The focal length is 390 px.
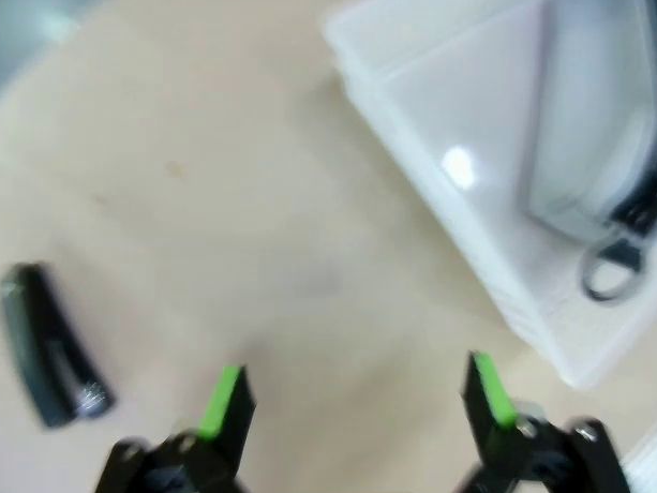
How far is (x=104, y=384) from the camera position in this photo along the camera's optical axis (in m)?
0.226

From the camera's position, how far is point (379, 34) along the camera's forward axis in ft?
0.600

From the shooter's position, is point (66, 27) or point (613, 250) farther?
point (66, 27)

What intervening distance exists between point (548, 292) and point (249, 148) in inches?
8.49

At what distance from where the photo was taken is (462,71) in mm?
234

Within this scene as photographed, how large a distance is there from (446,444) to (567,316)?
0.391 ft

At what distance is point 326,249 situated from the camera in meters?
0.231

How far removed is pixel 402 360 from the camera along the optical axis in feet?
0.749

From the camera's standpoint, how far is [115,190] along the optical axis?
0.236 metres

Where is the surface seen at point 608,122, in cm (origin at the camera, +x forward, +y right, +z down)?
(22.7, 20.9, -9.3)

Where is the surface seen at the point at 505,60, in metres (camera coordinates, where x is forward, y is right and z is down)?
(0.233, 0.125, -0.131)

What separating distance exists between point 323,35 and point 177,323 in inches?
8.40

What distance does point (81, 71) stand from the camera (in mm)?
244

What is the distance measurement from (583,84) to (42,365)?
0.414m

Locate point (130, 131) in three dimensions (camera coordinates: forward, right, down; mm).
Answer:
(239, -138, -81)

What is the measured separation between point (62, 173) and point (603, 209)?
0.393 meters

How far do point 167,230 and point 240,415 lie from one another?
151 millimetres

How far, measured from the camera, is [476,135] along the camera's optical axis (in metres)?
0.232

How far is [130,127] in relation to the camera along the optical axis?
239mm
